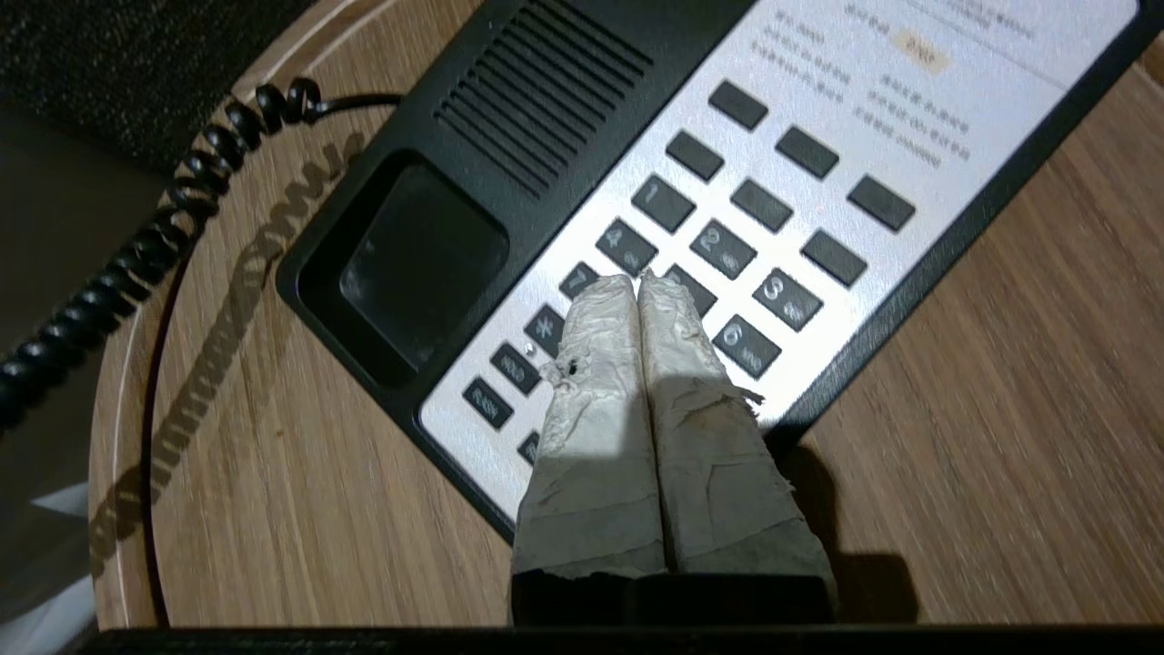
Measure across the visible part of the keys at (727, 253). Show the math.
Physical size ≈ 1.5 cm
Endpoints: (700, 232), (745, 266)
Apparent size = √((745 - 700)² + (266 - 232)²) = 56 px
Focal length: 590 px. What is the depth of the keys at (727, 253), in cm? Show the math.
Depth = focal length · physical size / apparent size = 590 · 1.5 / 56 = 15.8 cm
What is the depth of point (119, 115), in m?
0.357
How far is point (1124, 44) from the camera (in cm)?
13.6
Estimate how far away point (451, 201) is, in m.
0.183
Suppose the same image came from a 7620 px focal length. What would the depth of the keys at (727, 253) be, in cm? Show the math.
Depth = focal length · physical size / apparent size = 7620 · 1.5 / 56 = 204.1 cm
